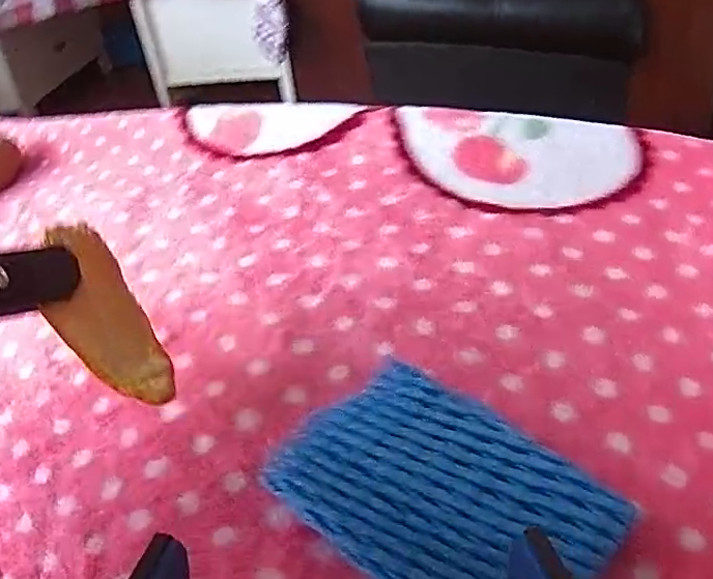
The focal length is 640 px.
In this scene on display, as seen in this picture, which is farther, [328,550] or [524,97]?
[524,97]

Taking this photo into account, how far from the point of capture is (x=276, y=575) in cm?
15.1

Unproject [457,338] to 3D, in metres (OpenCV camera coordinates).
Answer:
(0.033, 0.016, 0.207)

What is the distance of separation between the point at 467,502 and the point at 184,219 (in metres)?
0.18

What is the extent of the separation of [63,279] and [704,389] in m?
0.20

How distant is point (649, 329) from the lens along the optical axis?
19.5 cm

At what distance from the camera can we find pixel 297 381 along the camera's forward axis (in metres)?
0.20

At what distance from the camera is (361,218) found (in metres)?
0.26

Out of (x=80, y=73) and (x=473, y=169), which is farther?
(x=80, y=73)

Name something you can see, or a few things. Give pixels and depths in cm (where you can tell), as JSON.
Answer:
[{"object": "peel", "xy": [117, 327], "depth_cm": 18.6}, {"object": "blue foam net", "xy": [447, 497]}]

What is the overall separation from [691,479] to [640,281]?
0.08 meters

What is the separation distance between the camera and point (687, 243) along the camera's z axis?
223 mm

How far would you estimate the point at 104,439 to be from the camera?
19.2 centimetres

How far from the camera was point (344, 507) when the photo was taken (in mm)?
154

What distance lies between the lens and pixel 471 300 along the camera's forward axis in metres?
0.22

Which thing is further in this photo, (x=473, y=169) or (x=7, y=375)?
(x=473, y=169)

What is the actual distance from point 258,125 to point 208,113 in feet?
0.12

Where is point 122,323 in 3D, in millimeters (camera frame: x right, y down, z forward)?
(-71, 9, 187)
